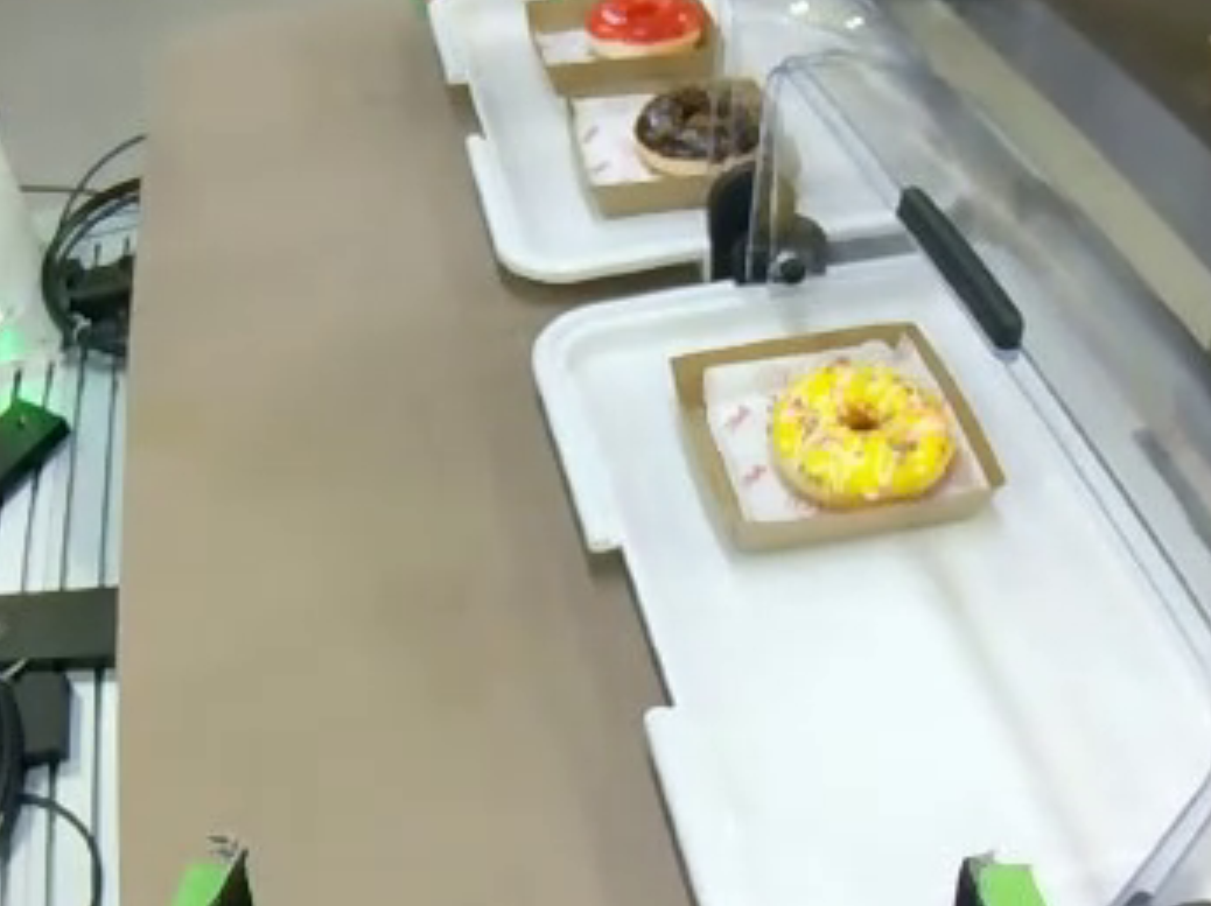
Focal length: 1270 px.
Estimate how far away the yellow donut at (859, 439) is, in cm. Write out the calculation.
Actual span: about 9.4 cm
Edges: (771, 444), (951, 420)
Span in the image = sqrt((951 - 771)^2 + (444 - 420)^2) = 182 px
Distance from the camera = focal length * actual span / span in the image = 1270 * 9.4 / 182 = 65.6 cm
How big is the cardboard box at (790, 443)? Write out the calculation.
Actual span: about 14.9 cm
Edges: (693, 460), (969, 413)
Span in the image = sqrt((969 - 693)^2 + (460 - 413)^2) = 280 px
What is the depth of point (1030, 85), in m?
2.613
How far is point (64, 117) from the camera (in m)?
2.776
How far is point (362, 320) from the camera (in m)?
0.774
